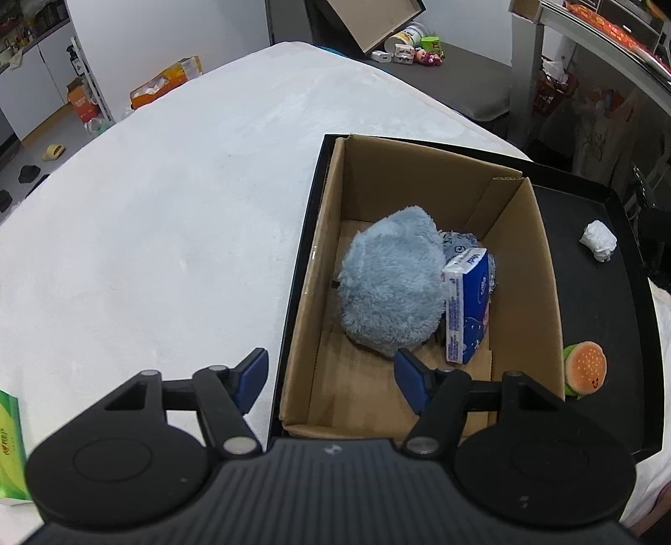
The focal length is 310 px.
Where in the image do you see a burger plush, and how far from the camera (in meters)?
[585,369], 0.198 meters

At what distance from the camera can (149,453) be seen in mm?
50

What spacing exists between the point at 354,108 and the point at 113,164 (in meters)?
0.382

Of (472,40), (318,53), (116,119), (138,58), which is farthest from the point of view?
(116,119)

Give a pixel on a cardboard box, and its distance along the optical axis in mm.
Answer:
(533, 268), 184 mm

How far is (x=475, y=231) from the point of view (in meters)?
0.269

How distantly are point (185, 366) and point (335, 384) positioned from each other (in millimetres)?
126

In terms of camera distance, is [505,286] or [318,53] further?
[318,53]

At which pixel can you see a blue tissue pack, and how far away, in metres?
(466,305), 0.188 metres

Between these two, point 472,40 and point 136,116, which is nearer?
point 136,116

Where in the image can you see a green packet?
(10, 444)

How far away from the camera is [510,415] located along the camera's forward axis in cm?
6.5

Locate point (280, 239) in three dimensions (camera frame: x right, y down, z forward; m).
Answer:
(-0.049, -0.040, 0.294)

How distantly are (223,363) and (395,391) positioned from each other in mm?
137

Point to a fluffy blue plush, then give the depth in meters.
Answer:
(389, 285), 0.177 meters

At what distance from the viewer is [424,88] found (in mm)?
492

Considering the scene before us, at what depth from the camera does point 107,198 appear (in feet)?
1.115

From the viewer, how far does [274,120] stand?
395 mm

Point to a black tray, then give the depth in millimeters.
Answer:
[595,302], 253 millimeters

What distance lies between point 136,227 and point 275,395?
25.9 cm

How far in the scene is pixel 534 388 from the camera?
7.6 centimetres

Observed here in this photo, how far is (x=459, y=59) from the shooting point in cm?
60.9

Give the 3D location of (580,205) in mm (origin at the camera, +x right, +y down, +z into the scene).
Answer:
(334, -102, 311)
